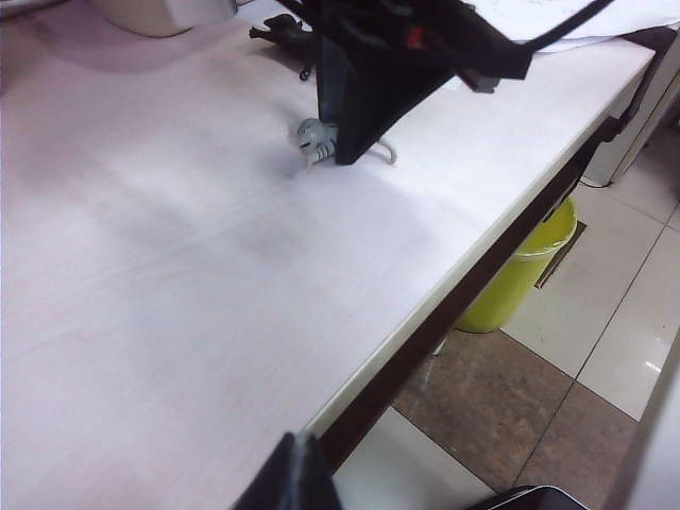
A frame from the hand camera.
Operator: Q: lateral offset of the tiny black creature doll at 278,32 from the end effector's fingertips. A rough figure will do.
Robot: left 0.04 m
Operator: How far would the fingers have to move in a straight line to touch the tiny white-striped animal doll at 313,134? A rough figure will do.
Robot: approximately 0.18 m
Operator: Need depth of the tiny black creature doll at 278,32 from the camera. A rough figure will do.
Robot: approximately 0.32 m
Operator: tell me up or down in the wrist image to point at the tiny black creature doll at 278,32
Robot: up
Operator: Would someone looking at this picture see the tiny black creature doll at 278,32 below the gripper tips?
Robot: no
